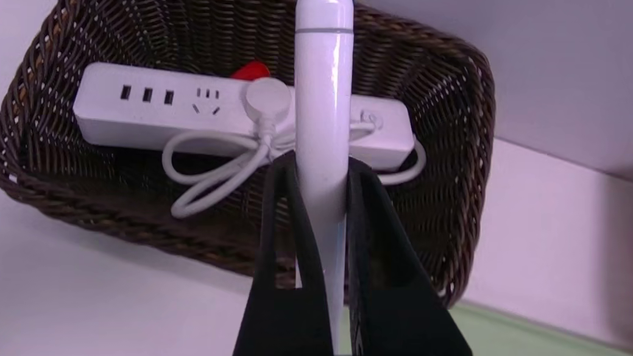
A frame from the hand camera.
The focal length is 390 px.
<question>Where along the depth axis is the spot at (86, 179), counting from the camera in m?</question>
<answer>roughly 0.265 m</answer>
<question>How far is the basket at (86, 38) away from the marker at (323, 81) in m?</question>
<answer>roughly 0.237 m</answer>
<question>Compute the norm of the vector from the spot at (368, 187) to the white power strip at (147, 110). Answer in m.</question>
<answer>roughly 0.196 m</answer>
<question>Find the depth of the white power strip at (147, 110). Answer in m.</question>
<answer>roughly 0.255 m</answer>
